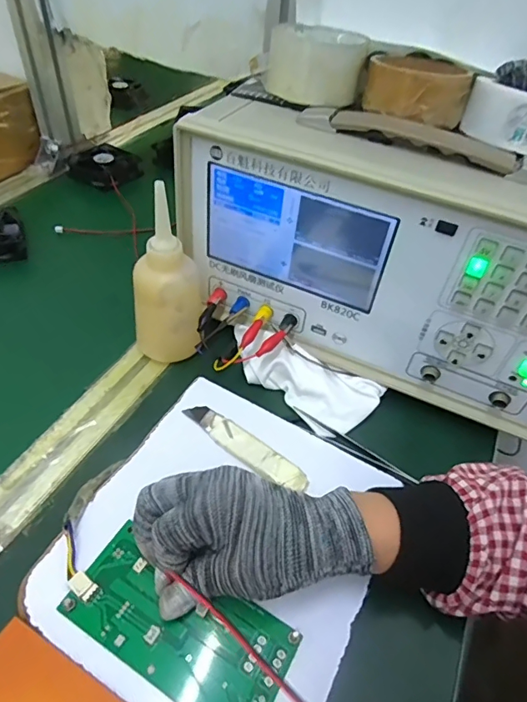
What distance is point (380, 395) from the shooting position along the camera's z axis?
424mm

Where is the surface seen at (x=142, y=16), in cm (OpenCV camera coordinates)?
(-13.6, -37.6, 52.2)

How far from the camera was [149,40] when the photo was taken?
0.54m

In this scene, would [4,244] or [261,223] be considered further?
[4,244]

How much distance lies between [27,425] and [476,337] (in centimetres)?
45.2

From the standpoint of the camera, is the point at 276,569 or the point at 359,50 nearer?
the point at 276,569

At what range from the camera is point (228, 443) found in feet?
1.20

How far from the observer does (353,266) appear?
14.74 inches

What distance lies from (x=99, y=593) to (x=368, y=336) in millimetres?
358

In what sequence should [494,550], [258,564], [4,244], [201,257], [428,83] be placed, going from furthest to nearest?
[4,244] > [201,257] > [428,83] > [494,550] > [258,564]

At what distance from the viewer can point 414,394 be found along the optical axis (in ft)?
1.38

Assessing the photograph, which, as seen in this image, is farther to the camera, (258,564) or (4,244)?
(4,244)

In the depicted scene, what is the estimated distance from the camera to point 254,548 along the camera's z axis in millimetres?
257

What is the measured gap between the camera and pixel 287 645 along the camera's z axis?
279 mm

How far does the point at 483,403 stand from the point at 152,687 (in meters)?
0.32

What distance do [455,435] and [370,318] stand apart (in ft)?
0.51

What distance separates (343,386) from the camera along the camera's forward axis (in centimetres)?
42.6

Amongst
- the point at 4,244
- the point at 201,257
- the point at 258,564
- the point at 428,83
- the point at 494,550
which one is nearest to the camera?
the point at 258,564

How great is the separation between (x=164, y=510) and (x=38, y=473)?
0.14 m

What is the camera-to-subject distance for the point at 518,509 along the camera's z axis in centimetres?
30.2

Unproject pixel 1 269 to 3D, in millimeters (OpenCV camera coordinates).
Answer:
(-298, -93, 529)

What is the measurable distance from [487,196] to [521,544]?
224 millimetres

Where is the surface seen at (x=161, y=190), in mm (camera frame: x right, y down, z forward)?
(-77, -121, 350)
